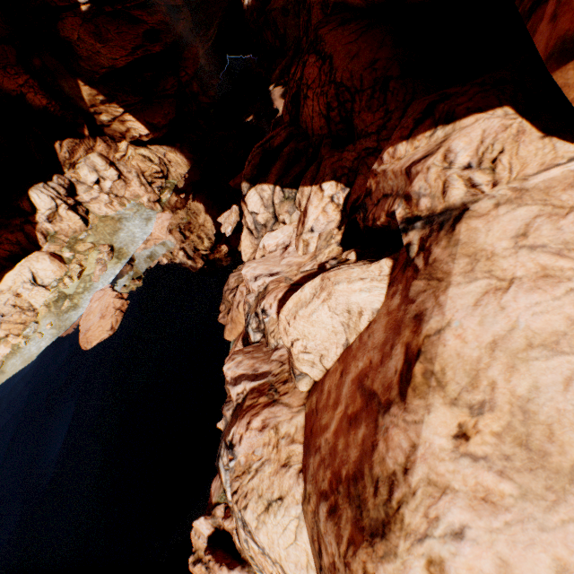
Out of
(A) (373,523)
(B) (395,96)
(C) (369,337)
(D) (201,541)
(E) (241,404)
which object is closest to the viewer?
(A) (373,523)

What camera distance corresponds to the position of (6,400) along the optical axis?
19.3m

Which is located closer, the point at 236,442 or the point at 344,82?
the point at 236,442

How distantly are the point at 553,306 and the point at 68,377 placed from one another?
23784 mm

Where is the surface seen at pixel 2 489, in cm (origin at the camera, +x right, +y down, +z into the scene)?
(-1527, 1085, 1539)

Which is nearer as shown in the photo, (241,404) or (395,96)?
(241,404)

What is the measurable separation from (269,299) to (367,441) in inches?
250

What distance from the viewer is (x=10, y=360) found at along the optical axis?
21281mm

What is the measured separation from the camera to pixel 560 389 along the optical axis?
3.01 meters

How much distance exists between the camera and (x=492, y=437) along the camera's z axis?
2994mm

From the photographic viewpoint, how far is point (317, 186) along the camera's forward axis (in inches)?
455

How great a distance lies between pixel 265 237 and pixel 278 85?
3345 centimetres

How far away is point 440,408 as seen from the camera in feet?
10.8

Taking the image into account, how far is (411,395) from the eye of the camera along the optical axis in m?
3.62

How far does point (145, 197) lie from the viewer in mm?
27391

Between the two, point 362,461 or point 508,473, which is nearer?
point 508,473

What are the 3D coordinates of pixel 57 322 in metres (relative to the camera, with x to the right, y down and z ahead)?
(-17.68, 2.73, 22.14)

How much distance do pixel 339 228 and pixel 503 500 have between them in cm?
894

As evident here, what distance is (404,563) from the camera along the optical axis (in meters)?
2.77

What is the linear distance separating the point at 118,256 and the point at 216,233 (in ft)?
30.8

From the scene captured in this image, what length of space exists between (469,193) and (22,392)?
87.7ft

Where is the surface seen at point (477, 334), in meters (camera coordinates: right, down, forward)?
(2.32, 0.58, 3.49)

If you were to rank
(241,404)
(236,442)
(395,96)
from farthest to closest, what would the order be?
1. (395,96)
2. (241,404)
3. (236,442)
